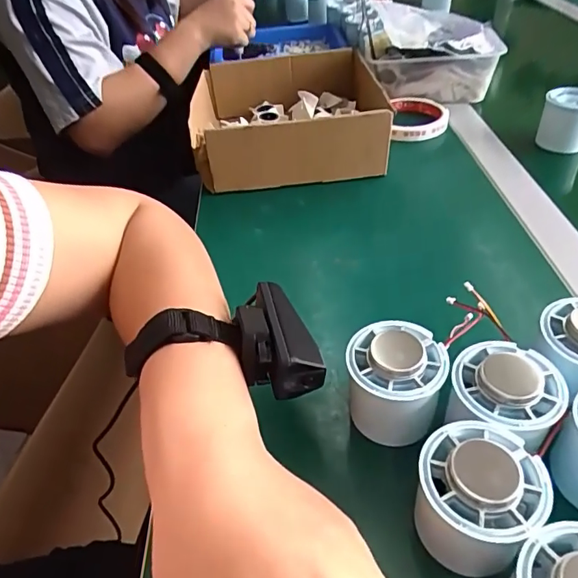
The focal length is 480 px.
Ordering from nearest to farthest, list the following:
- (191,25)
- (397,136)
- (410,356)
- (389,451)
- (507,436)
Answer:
(507,436) → (410,356) → (389,451) → (397,136) → (191,25)

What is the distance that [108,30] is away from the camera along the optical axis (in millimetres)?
668

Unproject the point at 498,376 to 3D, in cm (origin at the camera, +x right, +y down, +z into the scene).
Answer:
(10.8, 4.5, 24.8)

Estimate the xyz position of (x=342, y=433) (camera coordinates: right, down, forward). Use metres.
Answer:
(0.033, 0.089, 0.298)

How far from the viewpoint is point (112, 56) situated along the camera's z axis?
66.6 cm

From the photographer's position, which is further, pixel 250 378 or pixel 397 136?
pixel 397 136

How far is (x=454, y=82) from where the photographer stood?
0.617m

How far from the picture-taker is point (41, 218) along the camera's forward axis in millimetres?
277

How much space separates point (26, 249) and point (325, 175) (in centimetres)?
30.1

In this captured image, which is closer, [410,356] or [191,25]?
[410,356]

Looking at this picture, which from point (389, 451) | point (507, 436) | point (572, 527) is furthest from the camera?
point (389, 451)

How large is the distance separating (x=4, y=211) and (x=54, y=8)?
481 mm

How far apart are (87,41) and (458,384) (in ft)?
2.098

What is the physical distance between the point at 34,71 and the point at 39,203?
457 mm

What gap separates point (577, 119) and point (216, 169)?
0.379 metres

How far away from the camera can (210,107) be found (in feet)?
1.973

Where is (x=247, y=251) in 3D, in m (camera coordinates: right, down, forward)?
(-0.040, -0.035, 0.458)

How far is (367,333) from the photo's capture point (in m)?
0.281

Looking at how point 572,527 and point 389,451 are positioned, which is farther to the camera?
point 389,451

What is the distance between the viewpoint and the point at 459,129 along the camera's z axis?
0.599 m

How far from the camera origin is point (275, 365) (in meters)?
0.260

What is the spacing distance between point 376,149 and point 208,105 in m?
0.239

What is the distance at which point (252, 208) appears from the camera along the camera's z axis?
48.5 cm
